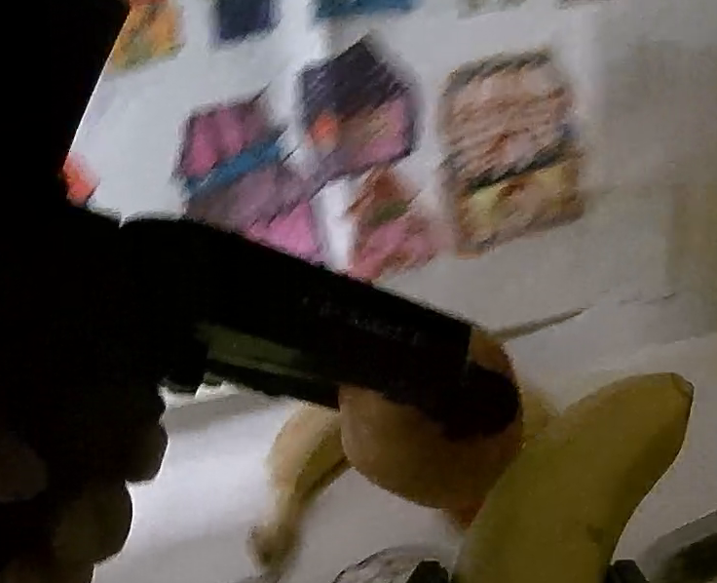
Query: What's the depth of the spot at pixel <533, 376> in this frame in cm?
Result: About 41.6 centimeters.
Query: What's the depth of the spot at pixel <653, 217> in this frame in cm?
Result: About 39.8 centimeters.
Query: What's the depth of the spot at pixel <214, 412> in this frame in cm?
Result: About 40.7 centimeters.
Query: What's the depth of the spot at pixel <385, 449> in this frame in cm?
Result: About 23.0 centimeters.
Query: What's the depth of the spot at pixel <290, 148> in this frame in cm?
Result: About 36.5 centimeters.
